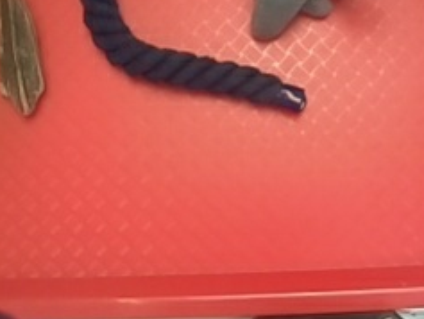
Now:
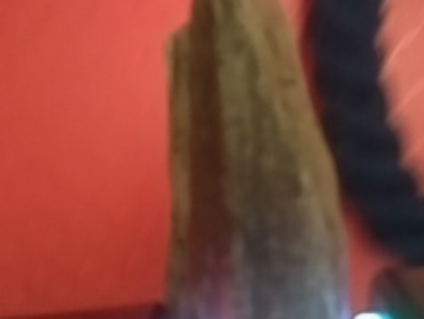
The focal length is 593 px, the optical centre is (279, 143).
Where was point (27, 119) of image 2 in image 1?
out of view
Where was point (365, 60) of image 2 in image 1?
out of view
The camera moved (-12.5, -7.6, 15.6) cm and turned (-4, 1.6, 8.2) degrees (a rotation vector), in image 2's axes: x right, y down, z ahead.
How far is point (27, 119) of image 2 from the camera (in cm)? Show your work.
Same point in image 1: out of view, so can't triangulate
Estimated depth ≈ 13.3 cm
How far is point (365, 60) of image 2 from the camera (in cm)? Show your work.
Same point in image 1: out of view, so can't triangulate
Estimated depth ≈ 12.1 cm
